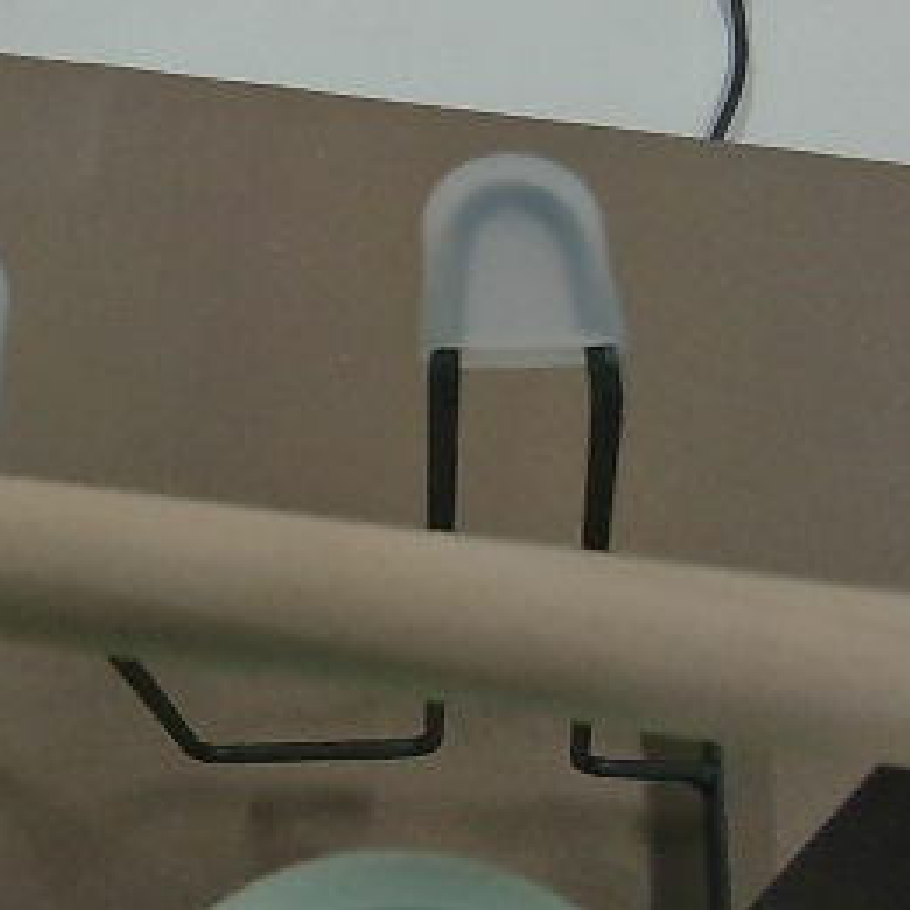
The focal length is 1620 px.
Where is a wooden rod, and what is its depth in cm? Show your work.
Pixel: (649, 645)
Edge pixels: (89, 644), (109, 492)
Apparent span = √((109 - 89)² + (644 - 492)²) = 153 px
Physical span ≈ 1.3 cm
Distance from the camera = focal length × physical span / apparent span = 1620 × 1.3 / 153 = 13.8 cm
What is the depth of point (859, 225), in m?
0.359
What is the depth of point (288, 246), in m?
0.363
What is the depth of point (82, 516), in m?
0.134
